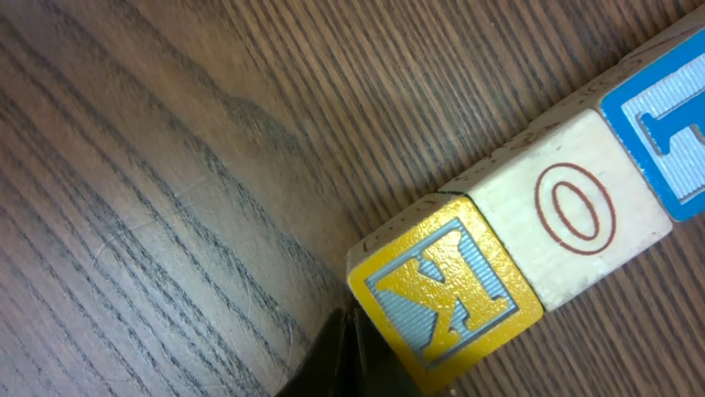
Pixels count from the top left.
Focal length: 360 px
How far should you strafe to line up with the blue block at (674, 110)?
6.9 centimetres to the right.
